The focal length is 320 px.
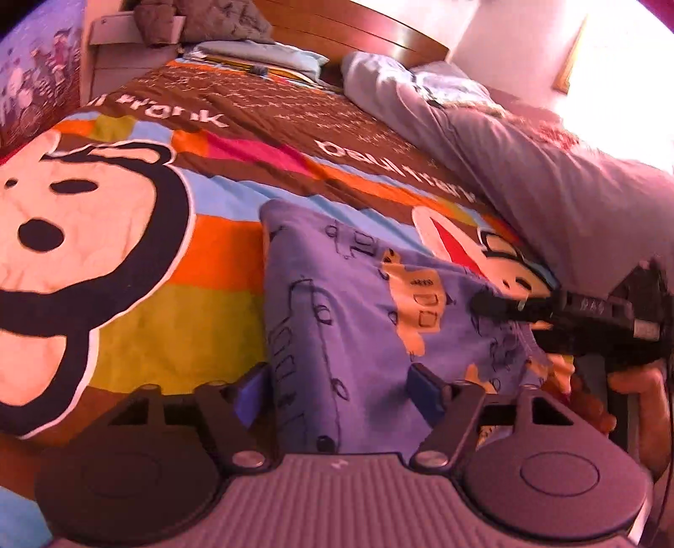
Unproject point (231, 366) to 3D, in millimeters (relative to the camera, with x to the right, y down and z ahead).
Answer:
(-59, 40, 158)

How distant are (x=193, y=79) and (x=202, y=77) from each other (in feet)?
0.174

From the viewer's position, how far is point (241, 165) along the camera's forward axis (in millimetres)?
353

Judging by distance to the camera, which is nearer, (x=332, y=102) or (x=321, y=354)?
(x=321, y=354)

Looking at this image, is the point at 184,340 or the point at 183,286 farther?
the point at 183,286

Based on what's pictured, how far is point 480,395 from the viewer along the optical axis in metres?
0.088

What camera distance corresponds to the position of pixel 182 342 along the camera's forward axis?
153 mm

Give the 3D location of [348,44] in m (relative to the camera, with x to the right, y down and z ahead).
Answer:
(0.042, -1.421, 1.368)

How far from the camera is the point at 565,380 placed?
0.263 m

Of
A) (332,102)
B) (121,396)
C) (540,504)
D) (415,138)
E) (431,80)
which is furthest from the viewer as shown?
(431,80)

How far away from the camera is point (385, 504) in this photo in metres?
0.047

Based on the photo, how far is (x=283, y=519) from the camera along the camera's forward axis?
0.140ft

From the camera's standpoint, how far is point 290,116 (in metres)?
0.619

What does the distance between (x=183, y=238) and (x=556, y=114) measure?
5.041ft

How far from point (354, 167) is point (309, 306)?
1.331ft

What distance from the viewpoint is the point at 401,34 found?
1.400m

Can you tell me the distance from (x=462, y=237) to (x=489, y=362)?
12.04 inches
